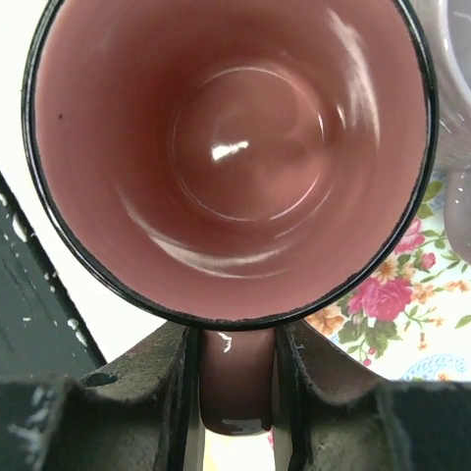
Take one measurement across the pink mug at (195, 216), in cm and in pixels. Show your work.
Actual span ~ 7.8 cm
Edges: (50, 216), (412, 216)
Span in pixels = 412 - 50 = 362 px
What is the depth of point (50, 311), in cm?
23.2
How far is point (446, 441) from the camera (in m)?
0.032
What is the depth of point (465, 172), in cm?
18.0
